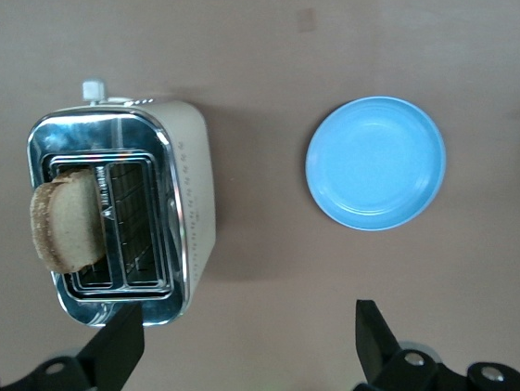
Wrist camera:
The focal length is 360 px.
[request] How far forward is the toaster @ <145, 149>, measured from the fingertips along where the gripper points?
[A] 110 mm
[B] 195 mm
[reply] B
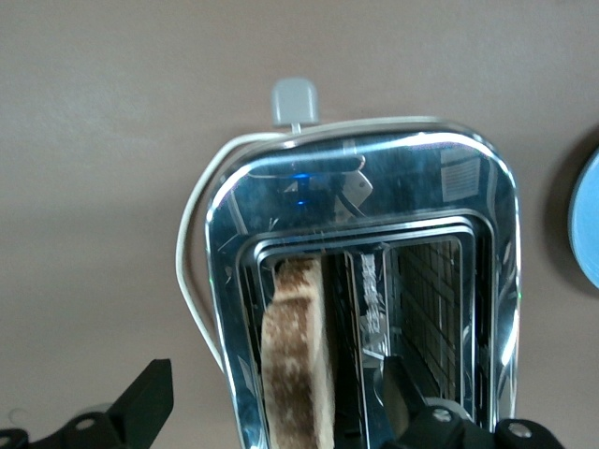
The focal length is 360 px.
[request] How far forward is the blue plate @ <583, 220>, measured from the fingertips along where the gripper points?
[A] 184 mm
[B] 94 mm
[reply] A
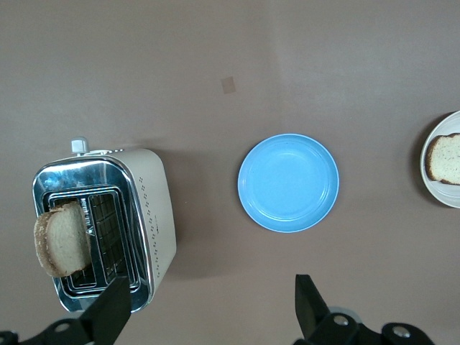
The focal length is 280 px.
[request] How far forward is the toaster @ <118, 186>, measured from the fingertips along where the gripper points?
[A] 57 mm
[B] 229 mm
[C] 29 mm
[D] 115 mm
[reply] B
